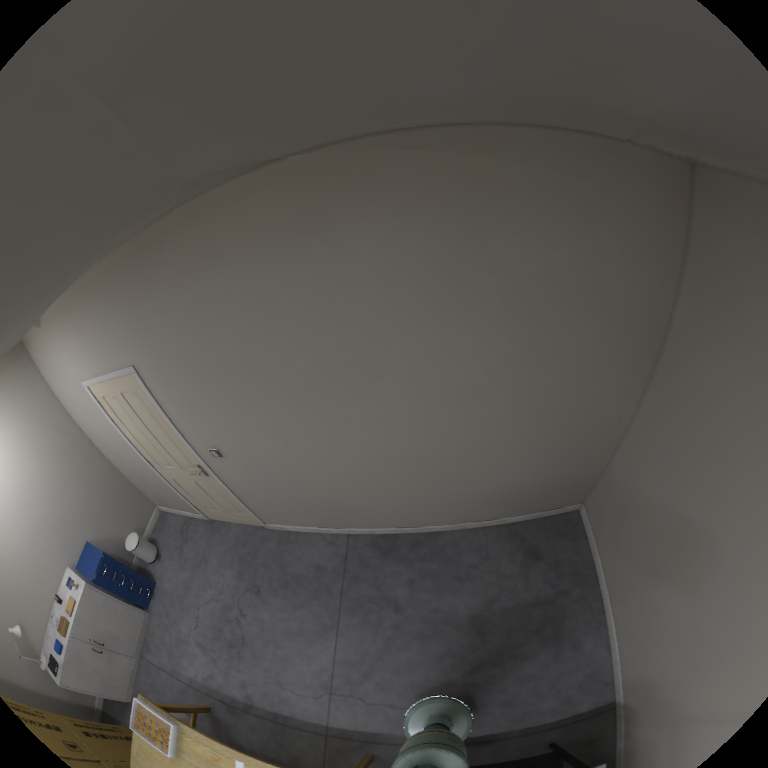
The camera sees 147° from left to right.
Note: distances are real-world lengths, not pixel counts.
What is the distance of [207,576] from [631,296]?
12.820 feet

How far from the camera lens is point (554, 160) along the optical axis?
0.693 metres

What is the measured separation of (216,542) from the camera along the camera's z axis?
252.3cm

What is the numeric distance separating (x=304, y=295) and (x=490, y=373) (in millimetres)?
861

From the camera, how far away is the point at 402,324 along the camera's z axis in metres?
1.158

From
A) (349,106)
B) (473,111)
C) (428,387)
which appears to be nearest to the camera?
(349,106)

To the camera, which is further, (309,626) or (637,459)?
(309,626)

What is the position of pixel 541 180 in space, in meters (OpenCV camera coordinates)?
(0.535, -0.691, 0.750)

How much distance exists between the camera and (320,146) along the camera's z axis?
0.738 metres

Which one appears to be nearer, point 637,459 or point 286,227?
point 286,227

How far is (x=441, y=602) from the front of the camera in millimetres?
1857

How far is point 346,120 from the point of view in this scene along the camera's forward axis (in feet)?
1.622

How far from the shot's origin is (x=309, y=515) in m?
2.320

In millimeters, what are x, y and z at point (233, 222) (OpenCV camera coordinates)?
(-560, -601, 901)

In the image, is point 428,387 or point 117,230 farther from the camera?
point 428,387

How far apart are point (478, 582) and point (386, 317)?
2122 millimetres

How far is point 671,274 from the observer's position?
2.788 ft

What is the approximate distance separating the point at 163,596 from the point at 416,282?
3727mm

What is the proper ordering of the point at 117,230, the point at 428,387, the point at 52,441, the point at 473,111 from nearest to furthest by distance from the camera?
the point at 473,111 → the point at 117,230 → the point at 428,387 → the point at 52,441

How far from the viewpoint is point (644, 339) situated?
1.083m

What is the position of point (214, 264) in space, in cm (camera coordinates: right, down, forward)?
(-68.5, -48.3, 100.6)

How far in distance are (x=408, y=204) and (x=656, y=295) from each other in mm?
1198

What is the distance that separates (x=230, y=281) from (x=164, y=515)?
3511 millimetres
